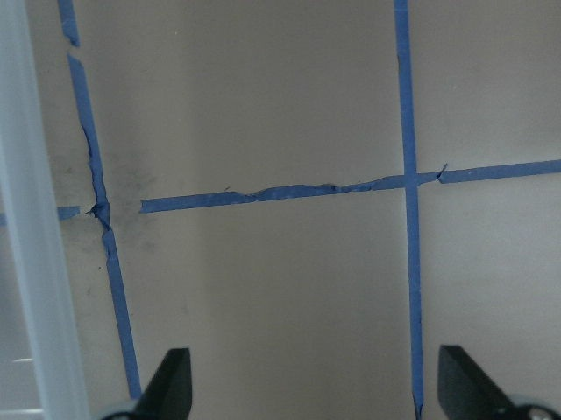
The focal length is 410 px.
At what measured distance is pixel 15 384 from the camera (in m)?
0.328

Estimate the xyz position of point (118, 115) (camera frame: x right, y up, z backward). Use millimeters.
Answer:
(-121, 67, -294)

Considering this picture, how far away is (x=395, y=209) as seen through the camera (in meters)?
0.318

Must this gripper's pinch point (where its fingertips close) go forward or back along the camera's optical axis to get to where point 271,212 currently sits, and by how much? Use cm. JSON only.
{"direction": "forward", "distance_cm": 15.4}

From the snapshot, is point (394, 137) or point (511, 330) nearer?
point (394, 137)

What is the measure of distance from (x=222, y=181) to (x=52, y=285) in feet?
0.513

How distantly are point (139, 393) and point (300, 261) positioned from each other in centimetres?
17.4

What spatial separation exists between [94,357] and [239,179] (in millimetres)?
188

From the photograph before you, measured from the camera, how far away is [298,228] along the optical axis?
31.7cm

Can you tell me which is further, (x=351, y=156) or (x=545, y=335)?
(x=545, y=335)

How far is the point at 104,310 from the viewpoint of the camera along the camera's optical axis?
321 millimetres

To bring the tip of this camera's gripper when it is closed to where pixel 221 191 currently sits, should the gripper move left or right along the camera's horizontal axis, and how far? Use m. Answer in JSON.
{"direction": "left", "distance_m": 0.060}

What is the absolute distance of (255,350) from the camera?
0.334 meters

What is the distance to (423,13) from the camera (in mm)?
292

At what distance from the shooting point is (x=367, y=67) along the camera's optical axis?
0.297 meters

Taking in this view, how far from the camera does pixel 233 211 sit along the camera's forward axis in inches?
12.27

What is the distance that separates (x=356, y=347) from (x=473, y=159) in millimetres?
179

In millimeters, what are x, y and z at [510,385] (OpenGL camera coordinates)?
(197, -157, -353)

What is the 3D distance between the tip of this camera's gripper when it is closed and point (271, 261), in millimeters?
163

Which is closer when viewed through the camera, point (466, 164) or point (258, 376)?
point (466, 164)

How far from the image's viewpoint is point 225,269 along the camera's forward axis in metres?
0.320

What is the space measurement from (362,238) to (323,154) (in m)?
0.074

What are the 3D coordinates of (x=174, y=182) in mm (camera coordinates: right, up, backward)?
(-84, 19, -305)

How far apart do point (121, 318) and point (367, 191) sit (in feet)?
0.720

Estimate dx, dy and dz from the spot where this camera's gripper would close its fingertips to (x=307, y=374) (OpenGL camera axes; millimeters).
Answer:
(7, -81, -181)
